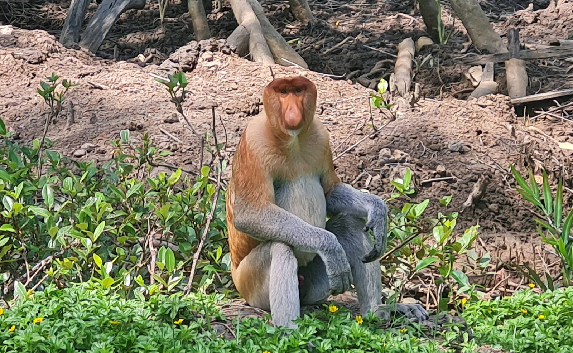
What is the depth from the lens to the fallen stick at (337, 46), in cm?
1761.7
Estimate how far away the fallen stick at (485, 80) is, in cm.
1411.7
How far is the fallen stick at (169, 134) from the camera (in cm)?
1217.2
